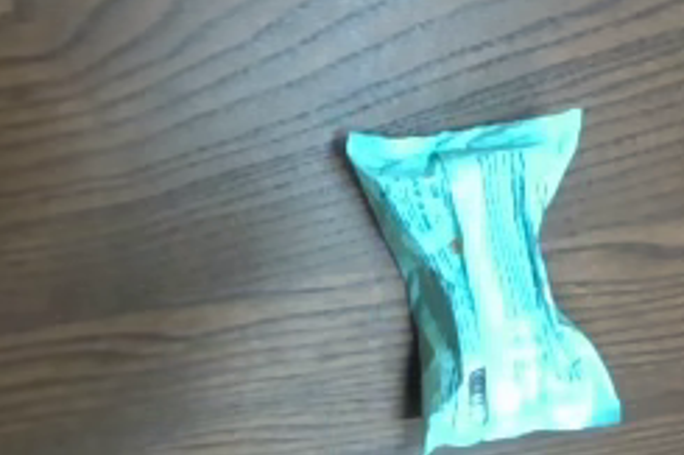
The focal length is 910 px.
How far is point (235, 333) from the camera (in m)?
0.35
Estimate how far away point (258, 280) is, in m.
0.35
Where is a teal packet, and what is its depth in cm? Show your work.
Location: (456, 185)
Edge pixels: (463, 133), (506, 437)
Size in the image = √((506 - 463)² + (437 - 133)²) = 307 px
Actual size ≈ 11.7 cm
Distance from the camera = focal length · actual size / size in the image = 910 · 11.7 / 307 = 34.7 cm
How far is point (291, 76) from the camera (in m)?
0.34
